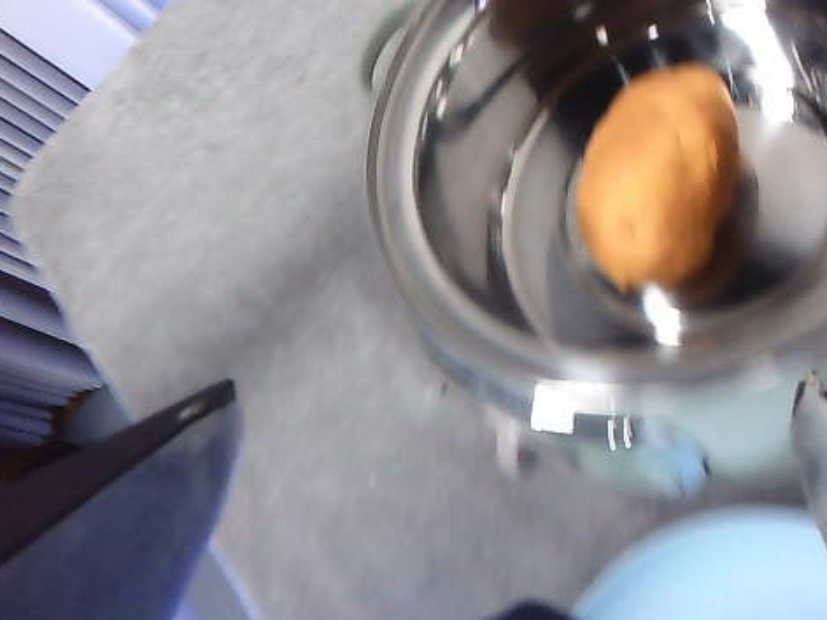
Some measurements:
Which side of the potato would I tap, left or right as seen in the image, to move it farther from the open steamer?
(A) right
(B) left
(B)
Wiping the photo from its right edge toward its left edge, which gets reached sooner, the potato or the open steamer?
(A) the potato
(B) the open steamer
(A)
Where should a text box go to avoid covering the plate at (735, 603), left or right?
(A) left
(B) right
(A)
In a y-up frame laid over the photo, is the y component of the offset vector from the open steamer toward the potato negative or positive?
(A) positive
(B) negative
(A)
